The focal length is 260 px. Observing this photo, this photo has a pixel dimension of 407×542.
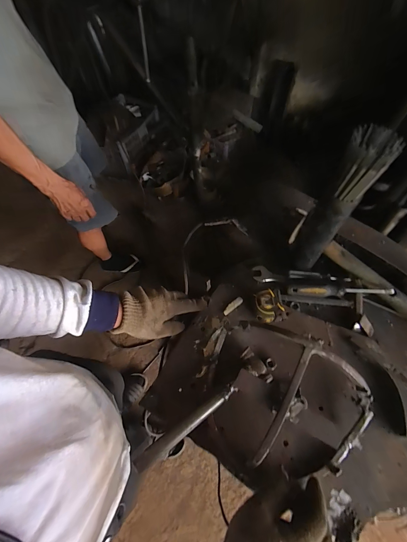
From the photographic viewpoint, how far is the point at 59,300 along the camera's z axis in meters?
0.363

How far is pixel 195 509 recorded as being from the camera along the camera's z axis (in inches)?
38.88

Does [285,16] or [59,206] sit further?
[285,16]

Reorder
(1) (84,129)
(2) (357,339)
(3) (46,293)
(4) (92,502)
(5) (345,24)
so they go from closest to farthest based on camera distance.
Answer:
(4) (92,502)
(3) (46,293)
(2) (357,339)
(1) (84,129)
(5) (345,24)

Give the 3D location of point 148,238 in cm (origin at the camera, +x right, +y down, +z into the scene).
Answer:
(-33.1, -19.3, 158.8)

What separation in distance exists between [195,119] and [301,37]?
26.68 inches

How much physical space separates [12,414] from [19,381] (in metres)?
0.027

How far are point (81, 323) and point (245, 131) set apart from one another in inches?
65.11

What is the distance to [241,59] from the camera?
4.968 ft

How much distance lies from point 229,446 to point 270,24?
72.88 inches

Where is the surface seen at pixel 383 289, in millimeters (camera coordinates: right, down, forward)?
(336, 34, 488)

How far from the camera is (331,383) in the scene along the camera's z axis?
44.5 cm

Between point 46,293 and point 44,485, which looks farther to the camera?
point 46,293

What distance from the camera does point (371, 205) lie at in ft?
1.815

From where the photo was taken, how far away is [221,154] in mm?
1694

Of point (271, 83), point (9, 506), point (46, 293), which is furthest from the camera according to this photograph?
point (271, 83)

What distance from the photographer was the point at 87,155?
98.3 cm

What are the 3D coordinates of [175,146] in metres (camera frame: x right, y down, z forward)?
(-0.172, -0.752, 1.600)

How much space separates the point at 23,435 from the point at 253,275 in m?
0.438

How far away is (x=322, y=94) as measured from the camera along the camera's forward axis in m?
1.496

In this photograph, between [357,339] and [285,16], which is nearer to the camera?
[357,339]

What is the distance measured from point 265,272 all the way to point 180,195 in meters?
1.118

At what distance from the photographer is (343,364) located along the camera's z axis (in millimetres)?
351
